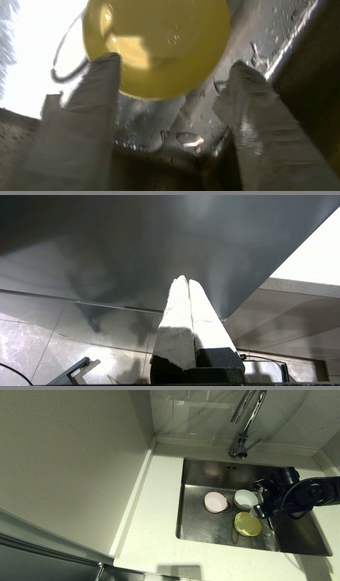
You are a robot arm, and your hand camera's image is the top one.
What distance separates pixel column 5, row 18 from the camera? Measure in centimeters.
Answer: 24.0 cm
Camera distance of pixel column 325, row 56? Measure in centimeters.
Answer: 26.6 cm
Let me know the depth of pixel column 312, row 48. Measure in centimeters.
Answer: 27.7 cm
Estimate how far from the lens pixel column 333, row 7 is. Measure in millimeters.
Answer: 270 mm
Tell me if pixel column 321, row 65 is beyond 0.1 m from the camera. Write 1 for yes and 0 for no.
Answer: 1
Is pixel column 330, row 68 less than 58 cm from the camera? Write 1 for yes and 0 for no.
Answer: 1
